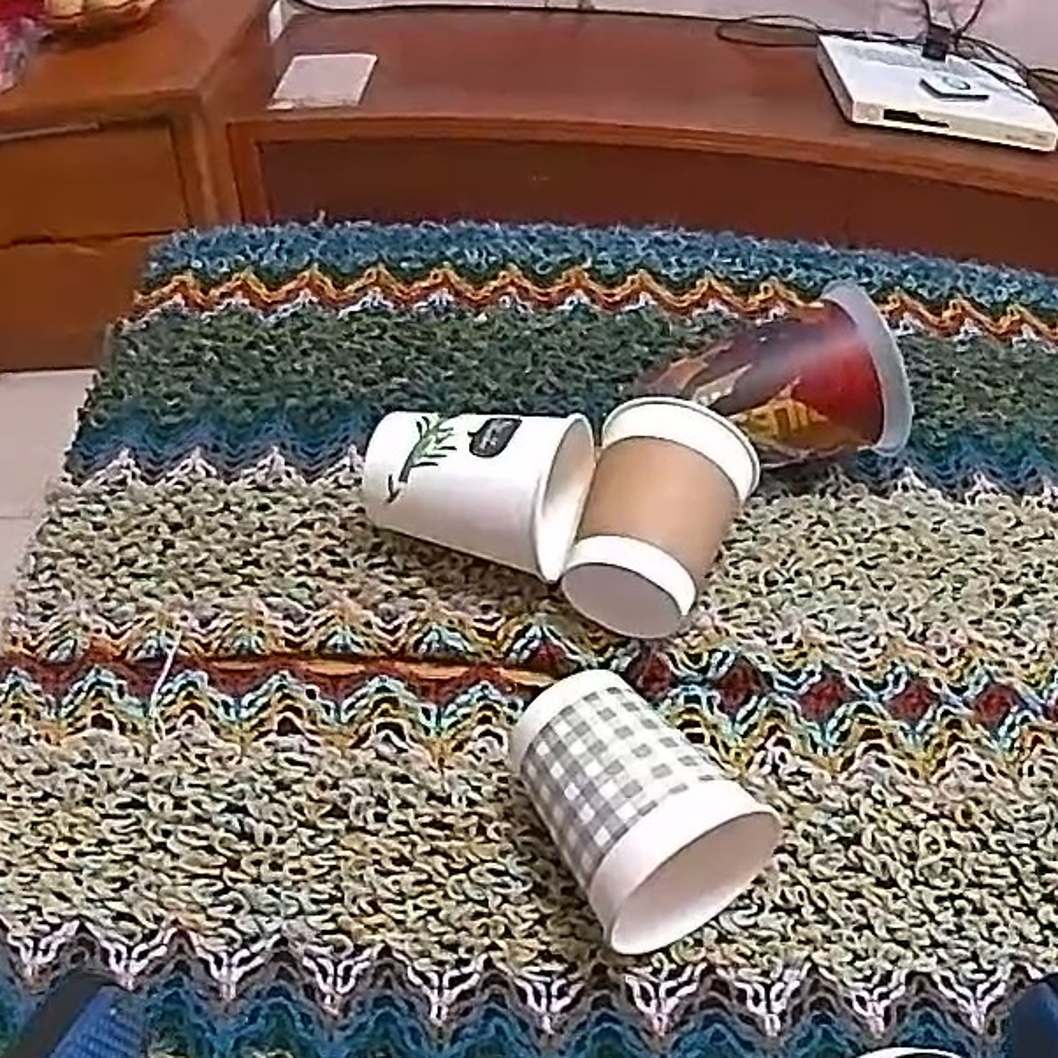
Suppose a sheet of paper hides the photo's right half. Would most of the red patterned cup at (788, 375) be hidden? yes
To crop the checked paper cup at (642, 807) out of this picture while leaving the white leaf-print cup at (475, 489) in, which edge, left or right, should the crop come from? right
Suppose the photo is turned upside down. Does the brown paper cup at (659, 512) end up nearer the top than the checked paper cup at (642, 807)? no
